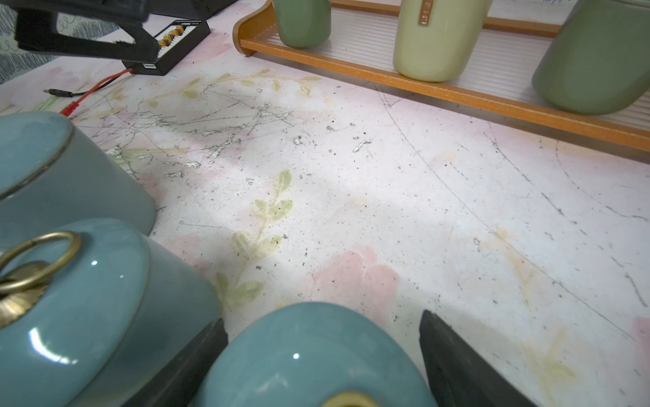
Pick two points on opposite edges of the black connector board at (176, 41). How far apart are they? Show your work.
Actual size ≈ 14.8 cm
Edge pixels: (135, 74), (204, 20)
Apparent size = √((204 - 135)² + (74 - 20)²) = 88 px
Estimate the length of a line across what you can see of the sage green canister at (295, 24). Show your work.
Actual size ≈ 7.1 cm
Edge pixels: (276, 24), (330, 24)
Apparent size = 330 - 276 = 54 px
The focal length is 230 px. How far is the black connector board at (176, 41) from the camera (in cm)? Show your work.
Distance = focal length × actual size / apparent size = 230 × 14.8 / 88 = 38.7 cm
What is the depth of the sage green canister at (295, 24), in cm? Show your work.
Distance = focal length × actual size / apparent size = 230 × 7.1 / 54 = 30.2 cm
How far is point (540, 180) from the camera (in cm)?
18.9
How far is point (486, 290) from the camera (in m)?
0.148
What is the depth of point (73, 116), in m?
0.306
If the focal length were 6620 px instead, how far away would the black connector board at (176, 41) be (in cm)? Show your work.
Distance = focal length × actual size / apparent size = 6620 × 14.8 / 88 = 1113.4 cm
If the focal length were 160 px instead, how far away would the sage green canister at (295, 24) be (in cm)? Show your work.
Distance = focal length × actual size / apparent size = 160 × 7.1 / 54 = 21.0 cm
